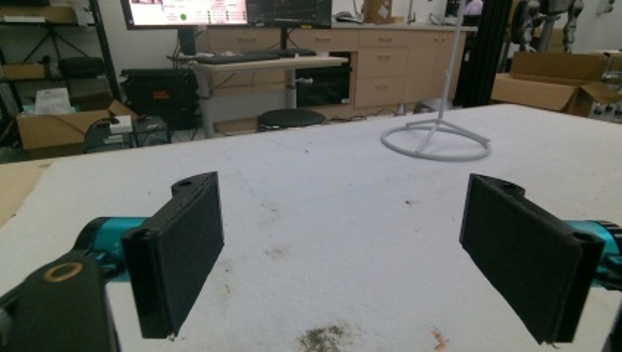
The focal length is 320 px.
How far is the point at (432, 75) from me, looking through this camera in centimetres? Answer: About 258.9 cm.
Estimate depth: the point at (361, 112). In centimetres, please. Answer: About 239.1 cm.
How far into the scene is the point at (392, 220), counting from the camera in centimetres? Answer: About 26.0 cm.
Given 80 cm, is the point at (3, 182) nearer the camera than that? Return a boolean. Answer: True
